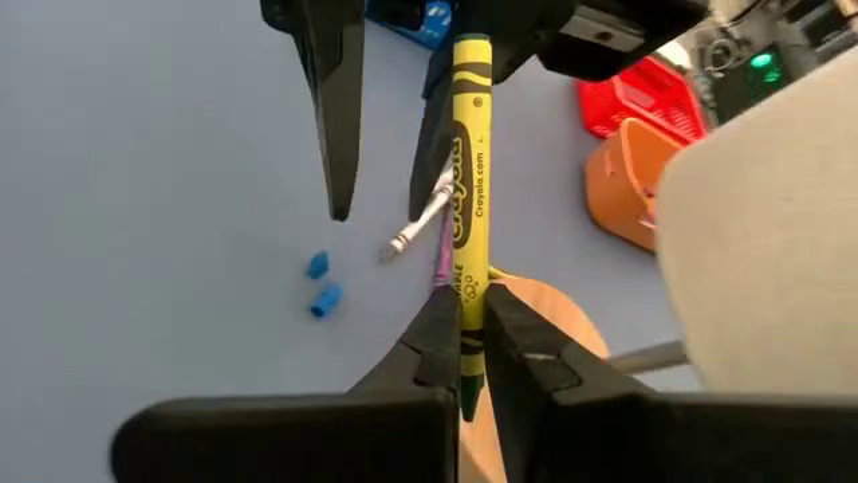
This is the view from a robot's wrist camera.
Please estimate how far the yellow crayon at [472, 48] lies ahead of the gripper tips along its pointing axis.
About 9mm.

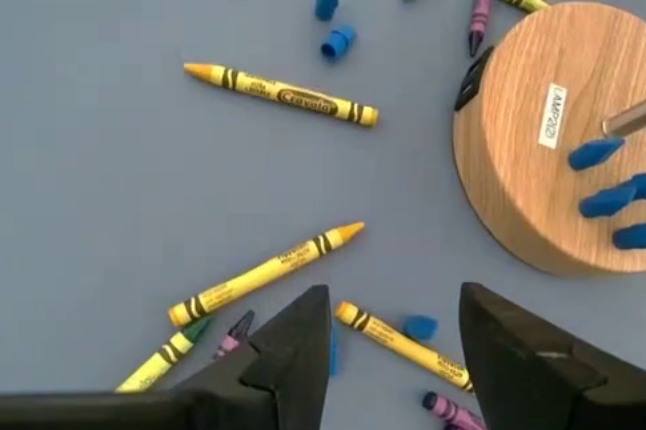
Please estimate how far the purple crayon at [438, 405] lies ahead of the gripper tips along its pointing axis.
About 61mm.

